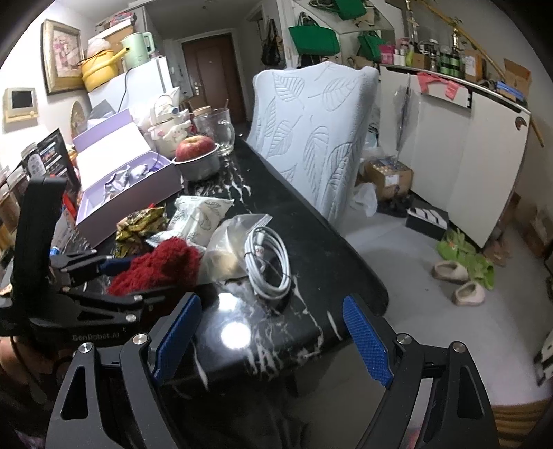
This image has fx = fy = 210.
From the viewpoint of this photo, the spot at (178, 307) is 9.5cm away.
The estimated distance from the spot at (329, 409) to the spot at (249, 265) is 79.7cm.
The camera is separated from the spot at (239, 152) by 47.9cm.
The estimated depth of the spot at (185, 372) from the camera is 14.4cm.
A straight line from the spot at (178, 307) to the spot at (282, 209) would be 21.8cm long.
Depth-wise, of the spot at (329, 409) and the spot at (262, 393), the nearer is the spot at (262, 393).
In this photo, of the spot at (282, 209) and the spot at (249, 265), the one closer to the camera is the spot at (249, 265).
